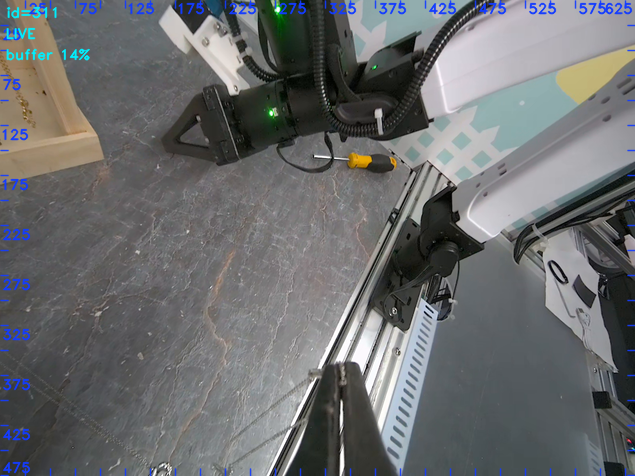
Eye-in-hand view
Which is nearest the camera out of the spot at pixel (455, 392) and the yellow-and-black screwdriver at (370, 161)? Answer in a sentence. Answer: It looks like the spot at pixel (455, 392) is nearer.
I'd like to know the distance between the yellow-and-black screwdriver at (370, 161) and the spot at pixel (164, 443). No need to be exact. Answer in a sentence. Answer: It's about 46 centimetres.
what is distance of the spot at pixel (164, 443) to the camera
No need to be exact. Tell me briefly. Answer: Roughly 25 centimetres.
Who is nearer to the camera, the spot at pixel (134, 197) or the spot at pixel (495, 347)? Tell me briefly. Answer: The spot at pixel (134, 197), by the look of it.
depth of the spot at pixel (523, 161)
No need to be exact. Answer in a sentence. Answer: It's roughly 25 centimetres from the lens.
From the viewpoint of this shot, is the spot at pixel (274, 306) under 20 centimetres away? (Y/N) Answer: N
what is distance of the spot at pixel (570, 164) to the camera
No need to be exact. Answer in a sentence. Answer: It's roughly 23 centimetres from the lens.
